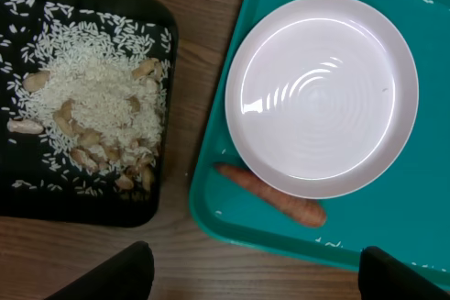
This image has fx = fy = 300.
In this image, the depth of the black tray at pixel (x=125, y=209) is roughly 0.28 m.
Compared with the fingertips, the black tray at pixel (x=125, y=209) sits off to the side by 0.13 m left.
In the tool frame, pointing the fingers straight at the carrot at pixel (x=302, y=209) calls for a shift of 0.04 m right and 0.11 m down.
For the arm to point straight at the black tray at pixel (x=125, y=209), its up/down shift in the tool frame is 0.10 m down.
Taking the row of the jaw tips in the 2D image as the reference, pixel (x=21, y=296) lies below it.
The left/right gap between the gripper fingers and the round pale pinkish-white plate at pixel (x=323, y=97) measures 0.06 m right.
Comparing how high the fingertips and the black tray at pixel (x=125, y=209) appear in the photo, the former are lower.
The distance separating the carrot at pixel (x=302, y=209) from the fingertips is 0.20 m.
